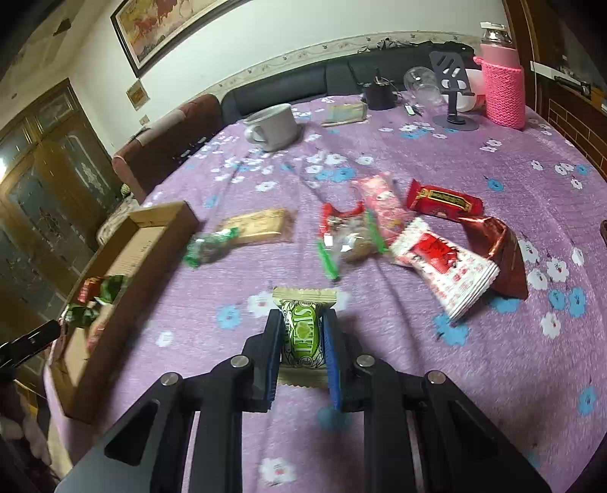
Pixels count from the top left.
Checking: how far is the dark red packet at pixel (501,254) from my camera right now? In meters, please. 0.103 meters
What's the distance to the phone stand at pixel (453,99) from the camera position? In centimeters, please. 25.5 centimeters
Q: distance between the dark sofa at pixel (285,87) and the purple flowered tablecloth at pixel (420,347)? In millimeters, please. 1574 millimeters
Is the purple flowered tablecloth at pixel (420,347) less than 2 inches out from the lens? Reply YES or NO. NO
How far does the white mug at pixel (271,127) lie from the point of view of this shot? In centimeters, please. 33.2 centimeters
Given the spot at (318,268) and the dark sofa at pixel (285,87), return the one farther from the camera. the dark sofa at pixel (285,87)
